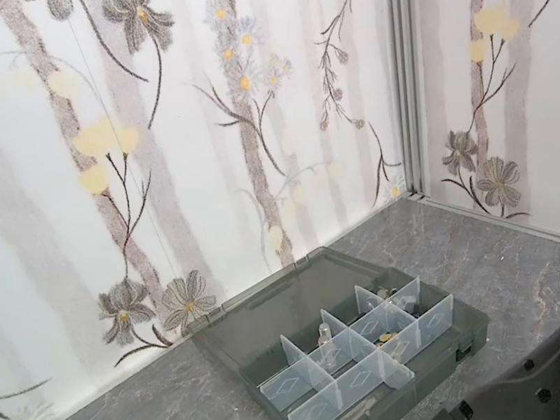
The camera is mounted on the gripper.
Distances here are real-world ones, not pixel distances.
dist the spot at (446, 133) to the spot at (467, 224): 22 cm
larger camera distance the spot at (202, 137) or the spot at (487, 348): the spot at (202, 137)
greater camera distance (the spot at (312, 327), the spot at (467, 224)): the spot at (467, 224)
